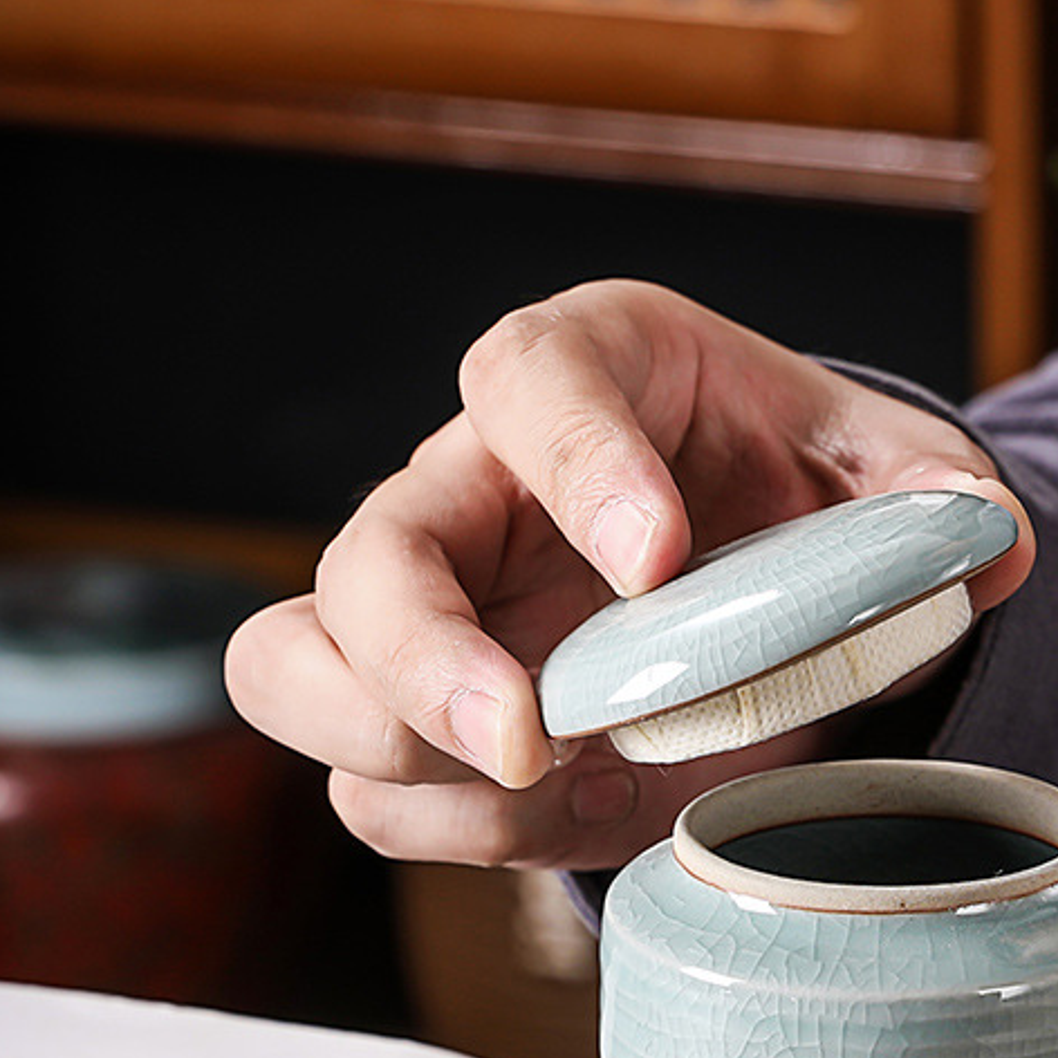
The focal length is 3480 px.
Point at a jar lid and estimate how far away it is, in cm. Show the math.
Location: (776, 628)
Edge pixels: (548, 722), (1014, 525)
Apparent size = √((1014 − 548)² + (722 − 525)²) = 506 px
Actual size ≈ 7.5 cm
Depth = focal length × actual size ÷ apparent size = 3480 × 7.5 ÷ 506 = 51.6 cm
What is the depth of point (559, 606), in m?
0.692
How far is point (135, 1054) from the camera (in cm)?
67.3
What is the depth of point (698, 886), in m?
0.537
